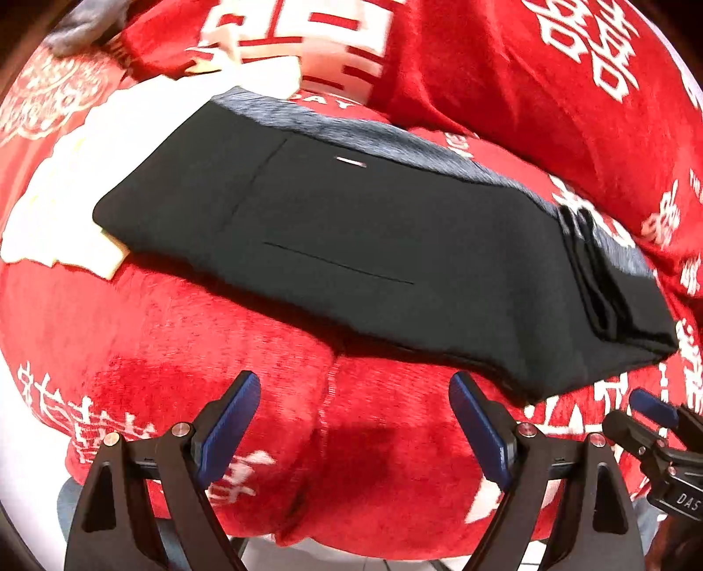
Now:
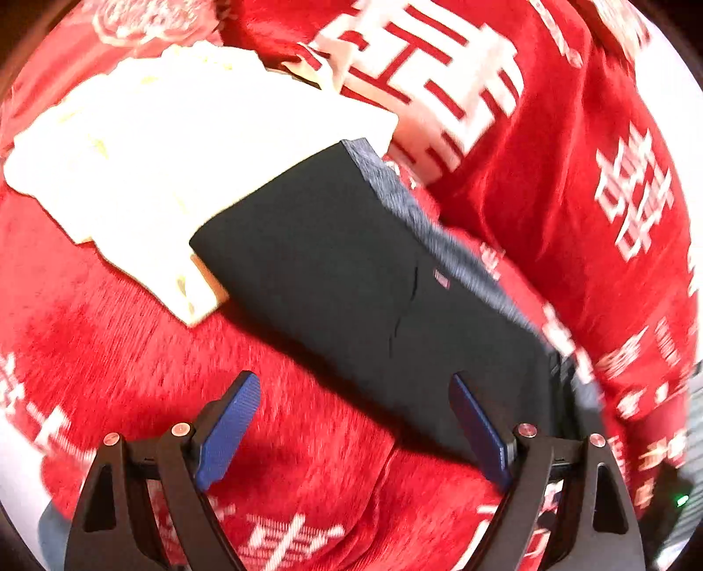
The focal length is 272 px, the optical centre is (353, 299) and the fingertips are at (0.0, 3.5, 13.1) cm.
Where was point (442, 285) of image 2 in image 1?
[359, 166]
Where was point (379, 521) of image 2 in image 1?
[328, 447]
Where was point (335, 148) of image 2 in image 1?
[205, 107]
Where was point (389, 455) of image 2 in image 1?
[328, 365]
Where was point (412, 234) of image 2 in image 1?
[305, 135]
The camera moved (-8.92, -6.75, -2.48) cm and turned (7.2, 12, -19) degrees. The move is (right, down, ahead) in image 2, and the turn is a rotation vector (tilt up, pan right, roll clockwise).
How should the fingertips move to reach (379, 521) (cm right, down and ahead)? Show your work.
In image 1: (328, 447)
Lens distortion: too large to triangulate
Depth by eye ~ 14.1 cm
Right of the camera ~ 1.8 cm
Down from the camera ~ 15.4 cm
From the fingertips = (right, down, depth) - fingertips = (1.8, 15.4, 14.1) - (0.0, 3.5, 13.1) = (1.8, 11.9, 1.0) cm
Would the fingertips close on that exact spot? no
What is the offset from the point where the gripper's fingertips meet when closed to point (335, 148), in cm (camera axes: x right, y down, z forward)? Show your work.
In image 1: (205, 107)
Lens distortion: too large to triangulate
Depth by eye ~ 18.7 cm
Right of the camera ~ -1.5 cm
Down from the camera ~ -11.7 cm
From the fingertips = (right, down, depth) - fingertips = (-1.5, -11.7, 18.7) - (0.0, 3.5, 13.1) = (-1.5, -15.2, 5.6) cm
Would the fingertips close on that exact spot? no
